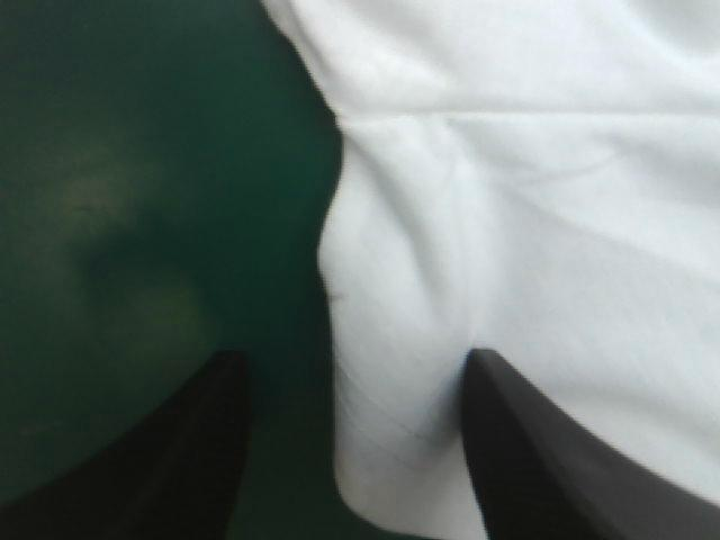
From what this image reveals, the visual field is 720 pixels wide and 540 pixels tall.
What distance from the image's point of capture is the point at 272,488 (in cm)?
13.0

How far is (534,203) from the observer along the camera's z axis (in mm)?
107

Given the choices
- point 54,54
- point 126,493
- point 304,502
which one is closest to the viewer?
point 126,493

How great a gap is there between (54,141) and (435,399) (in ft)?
0.29

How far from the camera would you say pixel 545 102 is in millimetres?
100

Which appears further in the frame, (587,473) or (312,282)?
(312,282)

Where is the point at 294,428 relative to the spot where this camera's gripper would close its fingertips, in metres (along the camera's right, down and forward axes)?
(-0.015, 0.010, 0.004)

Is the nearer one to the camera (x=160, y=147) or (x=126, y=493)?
(x=126, y=493)

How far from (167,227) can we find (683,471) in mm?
128

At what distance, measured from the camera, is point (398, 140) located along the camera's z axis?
0.10m

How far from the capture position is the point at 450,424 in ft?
0.39

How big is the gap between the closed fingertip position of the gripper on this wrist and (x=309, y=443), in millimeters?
19

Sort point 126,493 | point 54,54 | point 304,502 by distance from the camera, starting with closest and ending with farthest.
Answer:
point 126,493 < point 54,54 < point 304,502

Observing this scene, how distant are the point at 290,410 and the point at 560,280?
6.4 cm

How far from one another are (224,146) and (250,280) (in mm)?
27

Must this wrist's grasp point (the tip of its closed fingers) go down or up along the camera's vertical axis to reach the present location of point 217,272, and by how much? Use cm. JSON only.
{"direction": "up", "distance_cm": 2.6}

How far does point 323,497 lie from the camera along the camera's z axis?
0.433ft

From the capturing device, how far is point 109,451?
0.08 metres

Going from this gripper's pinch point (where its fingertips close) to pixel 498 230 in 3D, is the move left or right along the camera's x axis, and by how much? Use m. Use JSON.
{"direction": "right", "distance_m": 0.027}

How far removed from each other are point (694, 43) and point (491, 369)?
6.8cm

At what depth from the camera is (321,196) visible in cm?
10.5

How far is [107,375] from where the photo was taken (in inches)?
4.58

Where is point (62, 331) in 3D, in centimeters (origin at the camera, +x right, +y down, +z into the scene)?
(-5.8, 1.8, 11.2)

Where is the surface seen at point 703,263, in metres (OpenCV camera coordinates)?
(0.070, 0.004, 0.113)

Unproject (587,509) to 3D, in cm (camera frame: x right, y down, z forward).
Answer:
(2.6, 3.0, 6.4)
